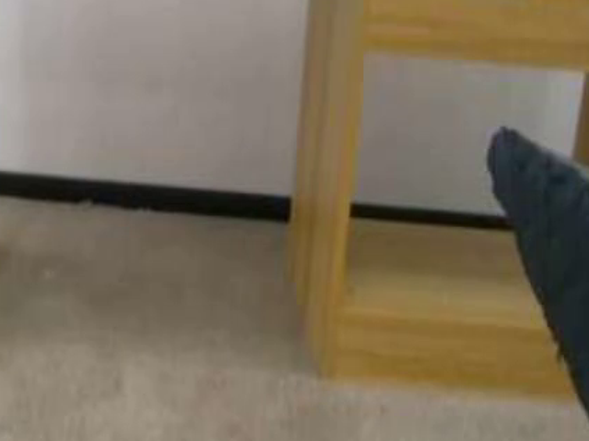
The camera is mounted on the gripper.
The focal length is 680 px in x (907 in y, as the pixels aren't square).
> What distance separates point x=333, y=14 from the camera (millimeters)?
Its depth is about 1076 millimeters.
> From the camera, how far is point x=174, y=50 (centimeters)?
148.9 centimeters, roughly.
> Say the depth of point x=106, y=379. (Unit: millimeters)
It's 946 millimeters away.
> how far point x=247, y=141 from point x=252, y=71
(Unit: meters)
Around 0.123 meters.
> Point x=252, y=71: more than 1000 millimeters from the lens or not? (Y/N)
Y.
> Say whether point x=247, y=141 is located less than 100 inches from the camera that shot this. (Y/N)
Y.
